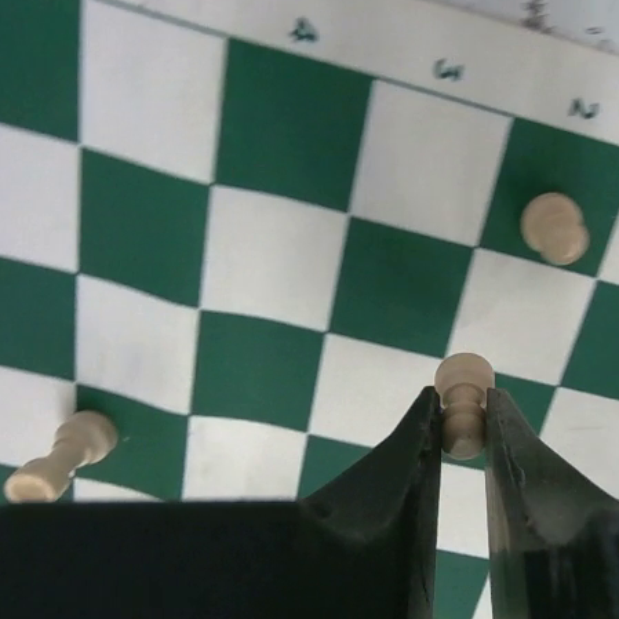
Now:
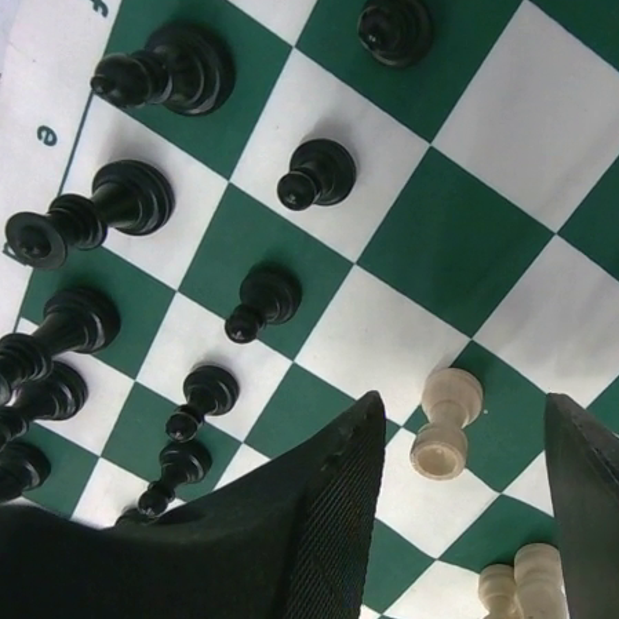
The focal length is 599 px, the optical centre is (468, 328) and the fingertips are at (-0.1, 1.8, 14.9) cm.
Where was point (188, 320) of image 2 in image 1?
out of view
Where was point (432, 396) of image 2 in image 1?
[57, 440]
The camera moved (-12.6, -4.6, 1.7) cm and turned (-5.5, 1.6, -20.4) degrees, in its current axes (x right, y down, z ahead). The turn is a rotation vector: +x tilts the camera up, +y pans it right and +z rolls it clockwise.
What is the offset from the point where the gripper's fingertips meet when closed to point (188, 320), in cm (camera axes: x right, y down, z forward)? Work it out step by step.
In image 1: out of view, so can't triangulate
Depth by eye ≈ 16.8 cm
Right of the camera = (x - centre x) × depth / focal length = (188 - 468) × 16.8 / 599 = -7.9 cm
Down from the camera = (y - centre y) × depth / focal length = (320 - 328) × 16.8 / 599 = -0.2 cm
From the fingertips = (right, down, depth) - fingertips = (-7.9, -0.2, 16.8) - (-0.1, 1.8, 14.9) = (-7.8, -2.0, 1.9) cm
Would the fingertips close on that exact spot? no
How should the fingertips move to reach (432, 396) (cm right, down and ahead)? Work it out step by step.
In image 1: (57, 440)
Lens distortion: small
Without the rotation = (57, 440) rotated by (5.5, -1.6, 20.4) degrees = (29, 229)
Parallax in x = 29 - 432 = -403 px
Pixels from centre = 29 - 468 = -439 px
Depth = (focal length × move right - pixels from centre × move ahead) / parallax = (599 × (-12.6) - (-439) × 1.7) / (-403) = (-7547.4 - (-746.3)) / (-403) = -6801.1 / (-403) = 16.9 cm
Right of the camera = (x - centre x) × depth / focal length = (432 - 468) × 16.9 / 599 = -1.0 cm
Down from the camera = (y - centre y) × depth / focal length = (396 - 328) × 16.9 / 599 = 1.9 cm
From the fingertips = (right, down, depth) - fingertips = (-1.0, 1.9, 16.9) - (-0.1, 1.8, 14.9) = (-0.9, 0.1, 2.0) cm
Would the fingertips close on that exact spot? maybe
